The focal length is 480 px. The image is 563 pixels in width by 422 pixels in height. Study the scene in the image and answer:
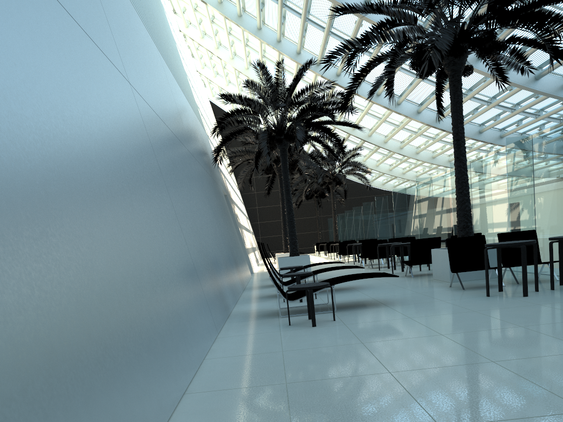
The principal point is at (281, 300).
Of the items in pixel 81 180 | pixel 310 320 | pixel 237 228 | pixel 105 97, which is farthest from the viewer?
pixel 237 228

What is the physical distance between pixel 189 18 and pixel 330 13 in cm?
1286

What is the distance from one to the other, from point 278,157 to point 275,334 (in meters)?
16.1

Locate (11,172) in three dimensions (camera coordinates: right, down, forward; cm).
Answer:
(-122, -58, 216)

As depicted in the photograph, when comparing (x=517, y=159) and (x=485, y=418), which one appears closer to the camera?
(x=485, y=418)

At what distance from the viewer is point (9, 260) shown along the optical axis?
6.28 feet

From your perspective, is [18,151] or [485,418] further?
[485,418]

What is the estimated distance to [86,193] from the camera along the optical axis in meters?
3.04

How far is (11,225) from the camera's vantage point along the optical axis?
201 cm

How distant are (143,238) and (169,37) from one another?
47.3ft

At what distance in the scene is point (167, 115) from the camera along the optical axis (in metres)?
8.46

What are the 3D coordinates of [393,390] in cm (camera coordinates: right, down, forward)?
(78, 63, 334)

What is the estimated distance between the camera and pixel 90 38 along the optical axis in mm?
4592

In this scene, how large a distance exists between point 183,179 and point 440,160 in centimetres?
2267

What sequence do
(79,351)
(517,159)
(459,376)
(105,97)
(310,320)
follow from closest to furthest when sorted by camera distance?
(79,351) < (459,376) < (105,97) < (310,320) < (517,159)

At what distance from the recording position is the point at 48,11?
3.53 meters

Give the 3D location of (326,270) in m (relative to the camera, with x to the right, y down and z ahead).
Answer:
(0.93, -0.60, 9.79)

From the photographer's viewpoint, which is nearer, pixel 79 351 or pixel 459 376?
pixel 79 351

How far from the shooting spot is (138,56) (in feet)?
24.1

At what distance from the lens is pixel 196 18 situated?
23.7 meters

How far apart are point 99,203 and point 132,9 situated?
707 centimetres

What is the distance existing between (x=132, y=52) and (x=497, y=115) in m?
17.1

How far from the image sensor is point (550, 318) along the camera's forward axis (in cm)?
517
